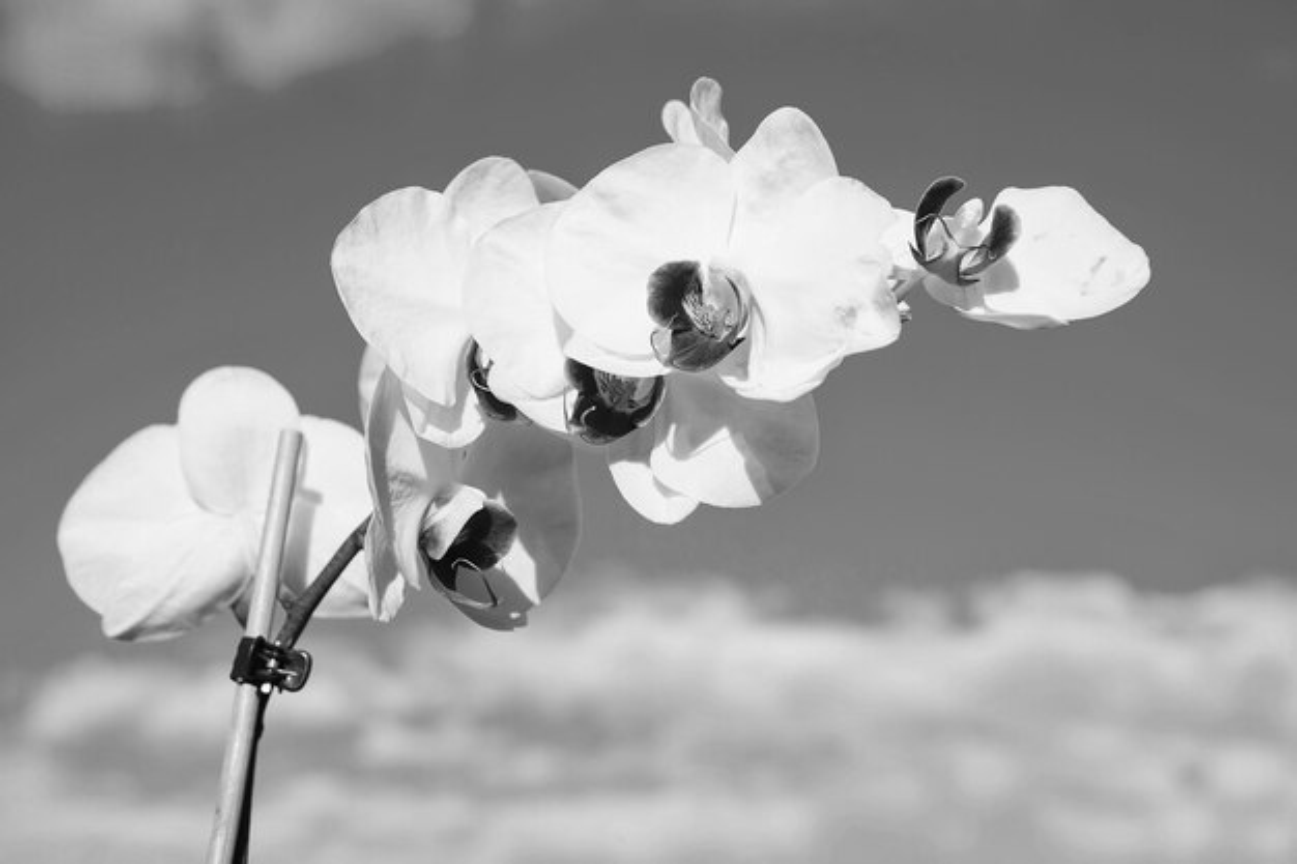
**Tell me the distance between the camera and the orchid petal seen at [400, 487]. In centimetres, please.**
64 cm

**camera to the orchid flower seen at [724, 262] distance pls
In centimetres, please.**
61 cm

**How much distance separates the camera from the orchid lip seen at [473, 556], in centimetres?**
65 cm

